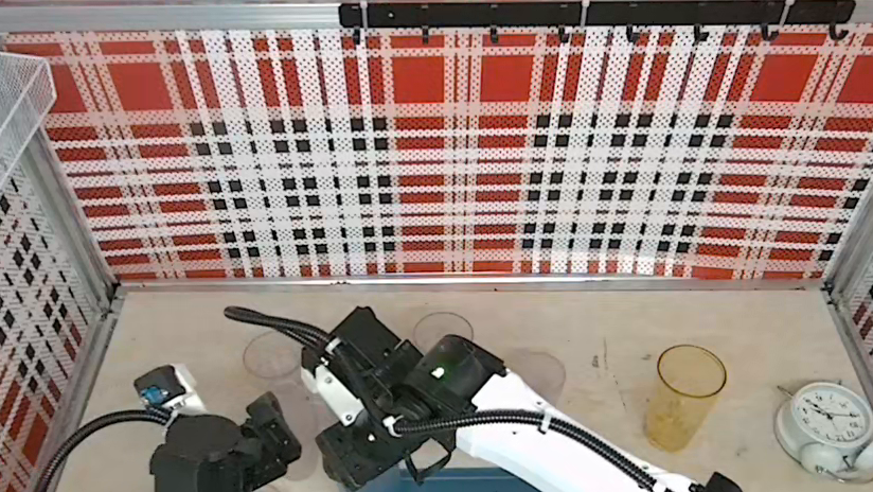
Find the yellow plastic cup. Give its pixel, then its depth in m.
(687, 385), 0.933 m
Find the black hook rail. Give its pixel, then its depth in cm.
(419, 15), 89.7 cm
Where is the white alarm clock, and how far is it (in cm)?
(825, 427), 100.9 cm
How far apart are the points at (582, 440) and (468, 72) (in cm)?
61.1
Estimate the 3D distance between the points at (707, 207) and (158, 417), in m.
0.881
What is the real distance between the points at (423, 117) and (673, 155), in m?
0.362
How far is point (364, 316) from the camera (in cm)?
67.1
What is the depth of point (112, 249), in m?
1.224
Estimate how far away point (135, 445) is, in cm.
103.8
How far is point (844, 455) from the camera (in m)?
0.986
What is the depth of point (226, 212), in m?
1.185
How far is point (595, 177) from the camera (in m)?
1.146
